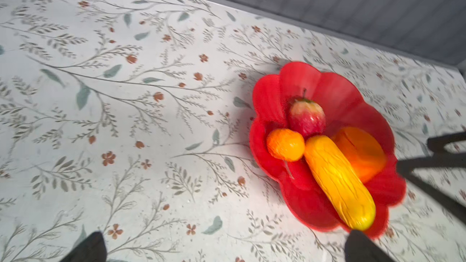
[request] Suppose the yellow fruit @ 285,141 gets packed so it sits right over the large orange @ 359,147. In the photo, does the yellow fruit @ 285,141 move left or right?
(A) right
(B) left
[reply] (A)
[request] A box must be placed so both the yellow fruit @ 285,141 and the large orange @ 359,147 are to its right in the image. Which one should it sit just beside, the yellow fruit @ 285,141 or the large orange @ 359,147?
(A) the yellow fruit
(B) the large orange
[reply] (A)
